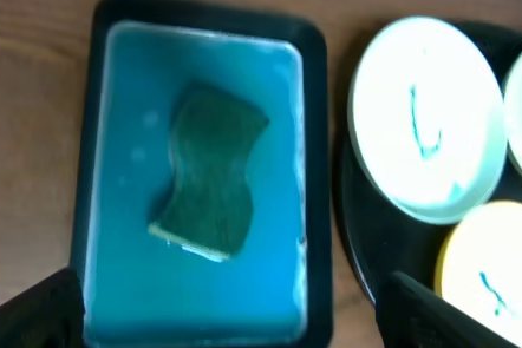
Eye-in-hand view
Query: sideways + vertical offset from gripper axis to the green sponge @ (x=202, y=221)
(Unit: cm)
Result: Move 2.1 cm left and 9.5 cm down.
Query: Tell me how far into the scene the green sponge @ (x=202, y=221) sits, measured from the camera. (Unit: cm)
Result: The depth is 28.2 cm.
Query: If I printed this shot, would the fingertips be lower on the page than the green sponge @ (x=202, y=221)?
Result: Yes.
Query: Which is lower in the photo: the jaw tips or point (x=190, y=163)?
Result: In the photo, the jaw tips appear lower than point (x=190, y=163).
